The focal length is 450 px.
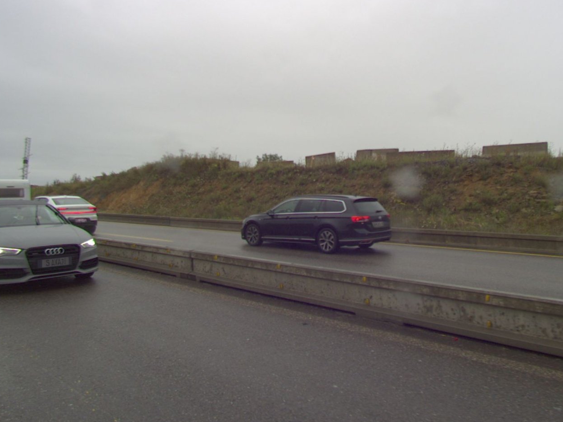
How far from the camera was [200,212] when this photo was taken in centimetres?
2705

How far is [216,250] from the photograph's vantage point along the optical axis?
12342mm

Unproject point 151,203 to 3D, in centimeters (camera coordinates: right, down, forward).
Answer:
(-960, -61, 3441)

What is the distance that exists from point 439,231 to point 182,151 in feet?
92.6

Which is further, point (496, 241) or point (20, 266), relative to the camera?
point (496, 241)

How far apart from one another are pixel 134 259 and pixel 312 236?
422cm

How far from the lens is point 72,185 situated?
53.0 m

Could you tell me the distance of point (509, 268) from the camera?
27.7 ft

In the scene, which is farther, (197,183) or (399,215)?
(197,183)

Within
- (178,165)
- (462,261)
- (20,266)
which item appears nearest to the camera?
(20,266)

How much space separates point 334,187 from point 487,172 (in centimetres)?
812

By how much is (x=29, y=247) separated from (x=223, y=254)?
4.42 metres

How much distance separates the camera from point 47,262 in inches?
318

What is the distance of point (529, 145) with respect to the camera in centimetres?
2243

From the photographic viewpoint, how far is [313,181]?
26033mm

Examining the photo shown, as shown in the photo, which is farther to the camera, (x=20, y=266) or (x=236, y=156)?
(x=236, y=156)

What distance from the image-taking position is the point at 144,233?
1891 centimetres

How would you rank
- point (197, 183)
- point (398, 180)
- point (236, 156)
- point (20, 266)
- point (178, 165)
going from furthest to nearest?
point (236, 156) > point (178, 165) > point (197, 183) > point (398, 180) > point (20, 266)

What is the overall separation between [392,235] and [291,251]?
305 centimetres

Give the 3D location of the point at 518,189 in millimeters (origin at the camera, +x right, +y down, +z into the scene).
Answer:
(9971, -880, 18166)

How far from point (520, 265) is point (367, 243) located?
10.8ft

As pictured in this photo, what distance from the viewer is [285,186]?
2725 centimetres

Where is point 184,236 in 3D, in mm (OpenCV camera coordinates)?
(-3555, 908, 17044)
